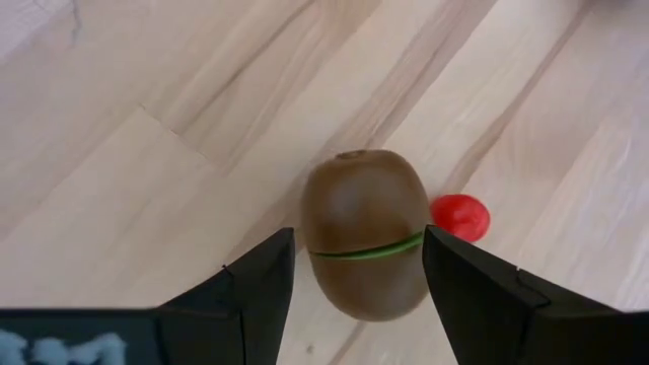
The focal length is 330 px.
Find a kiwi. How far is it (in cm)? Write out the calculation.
Position in the image: (365, 233)
Edges: (362, 319), (367, 150)
Apparent span = √((367 − 362)² + (319 − 150)²) = 169 px
Actual span ≈ 7.0 cm
Depth = focal length × actual span / apparent span = 330 × 7.0 / 169 = 13.7 cm
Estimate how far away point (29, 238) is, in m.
0.126
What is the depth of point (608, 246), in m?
0.191
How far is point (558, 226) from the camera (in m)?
0.183
